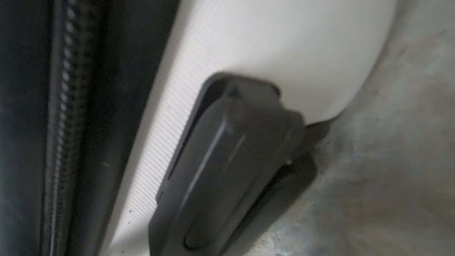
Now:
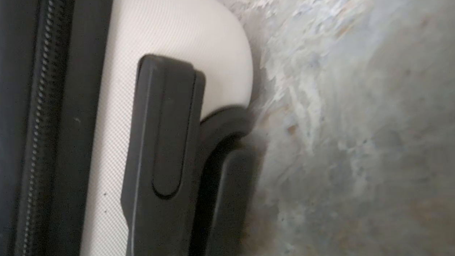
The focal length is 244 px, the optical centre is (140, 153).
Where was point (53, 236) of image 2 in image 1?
moved
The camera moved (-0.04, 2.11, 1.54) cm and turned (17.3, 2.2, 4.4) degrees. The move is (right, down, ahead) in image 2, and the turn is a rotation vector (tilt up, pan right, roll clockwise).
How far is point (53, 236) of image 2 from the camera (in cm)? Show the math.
In image 1: it moved, so can't triangulate
Depth by eye ≈ 8.4 cm
